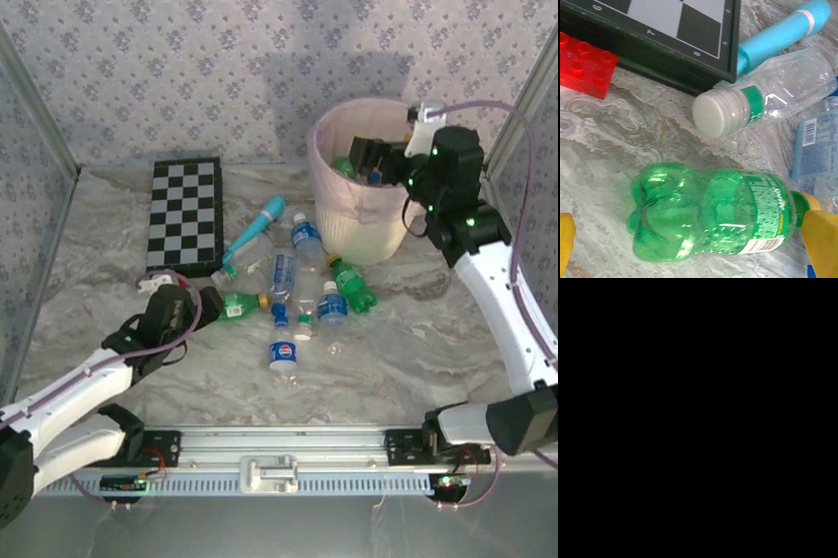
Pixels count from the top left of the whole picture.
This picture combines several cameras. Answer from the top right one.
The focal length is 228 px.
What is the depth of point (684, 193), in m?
0.136
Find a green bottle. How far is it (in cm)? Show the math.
Position in the image: (710, 215)
Edges: (718, 169), (718, 253)
Size in the image = 253 - 169 = 84 px
Actual size ≈ 5.3 cm
Depth = focal length * actual size / size in the image = 228 * 5.3 / 84 = 14.4 cm
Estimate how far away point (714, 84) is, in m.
0.201
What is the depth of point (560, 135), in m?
0.161
